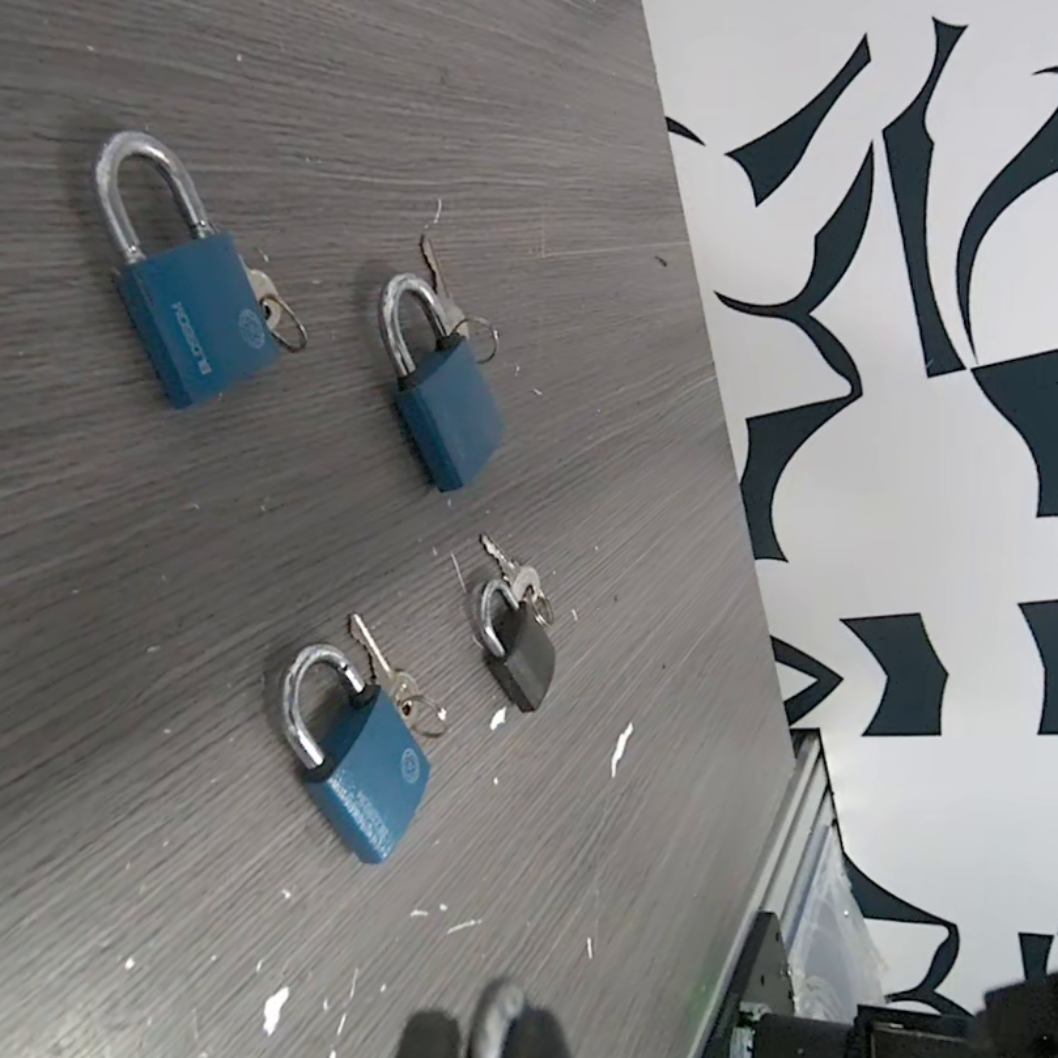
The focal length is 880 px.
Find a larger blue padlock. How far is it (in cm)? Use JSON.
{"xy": [368, 768], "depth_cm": 26.1}
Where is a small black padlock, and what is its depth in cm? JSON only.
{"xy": [515, 642], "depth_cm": 34.4}
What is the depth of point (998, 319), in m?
0.603
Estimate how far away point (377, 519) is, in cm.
29.9
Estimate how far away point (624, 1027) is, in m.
0.403
